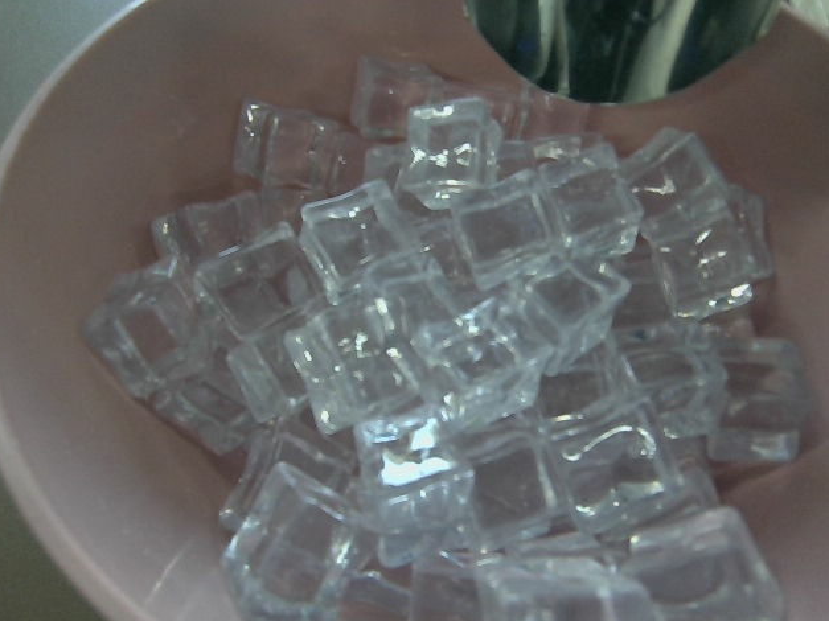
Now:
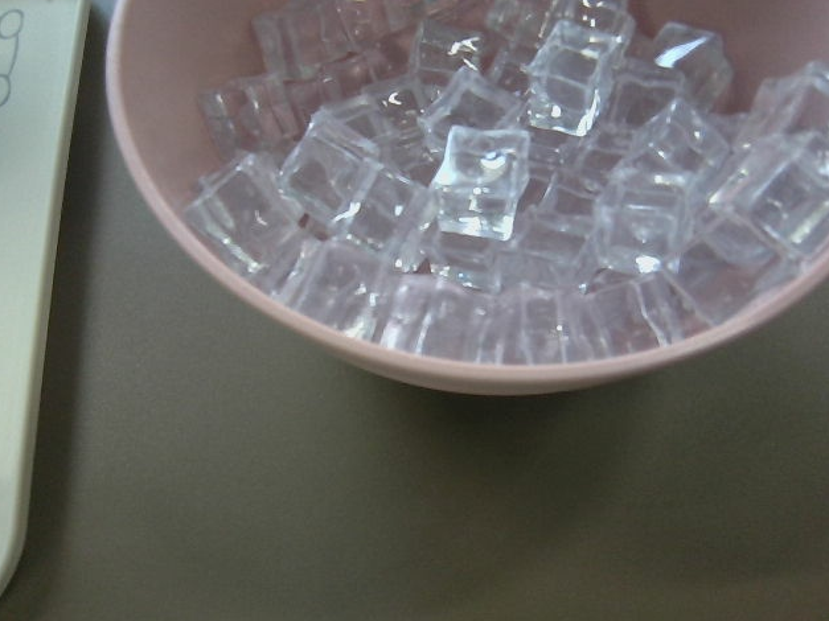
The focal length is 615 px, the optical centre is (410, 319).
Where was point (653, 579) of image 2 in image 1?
out of view
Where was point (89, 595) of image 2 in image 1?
out of view
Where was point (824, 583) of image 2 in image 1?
out of view
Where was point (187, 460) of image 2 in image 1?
out of view
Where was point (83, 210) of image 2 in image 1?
out of view
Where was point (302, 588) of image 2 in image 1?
out of view
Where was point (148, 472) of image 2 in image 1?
out of view
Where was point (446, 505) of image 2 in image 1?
out of view
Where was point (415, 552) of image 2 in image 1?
out of view
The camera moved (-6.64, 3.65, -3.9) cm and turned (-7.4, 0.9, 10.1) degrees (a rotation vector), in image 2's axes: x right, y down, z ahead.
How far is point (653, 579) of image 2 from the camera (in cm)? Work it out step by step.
In image 1: out of view, so can't triangulate
Depth by eye ≈ 19.8 cm
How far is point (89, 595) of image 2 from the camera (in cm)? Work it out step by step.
In image 1: out of view, so can't triangulate
Depth by eye ≈ 20.3 cm
